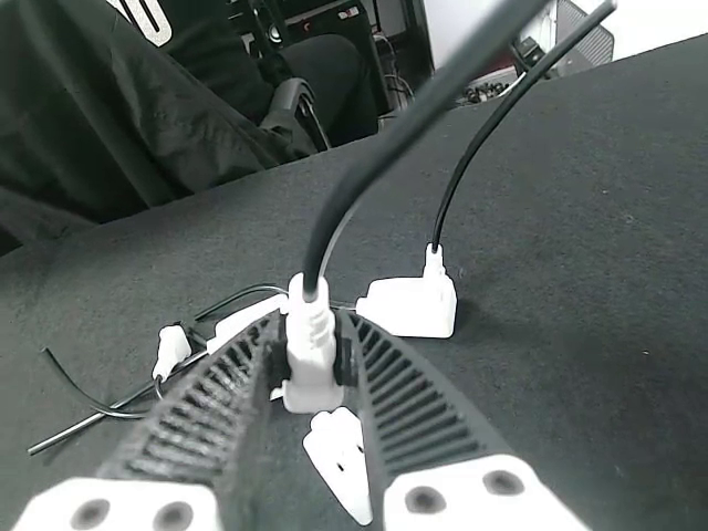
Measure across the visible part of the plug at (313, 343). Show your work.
Real size ≈ 1.2 cm
Edge pixels: (287, 343), (335, 343)
Size in pixels = 335 - 287 = 48 px
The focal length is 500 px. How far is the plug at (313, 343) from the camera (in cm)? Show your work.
Distance = focal length * real size / size in pixels = 500 * 1.2 / 48 = 12.5 cm
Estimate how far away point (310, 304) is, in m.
0.120
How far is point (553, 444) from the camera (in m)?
0.221
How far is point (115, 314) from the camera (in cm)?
39.0
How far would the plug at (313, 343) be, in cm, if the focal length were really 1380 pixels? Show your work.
Distance = focal length * real size / size in pixels = 1380 * 1.2 / 48 = 34.5 cm
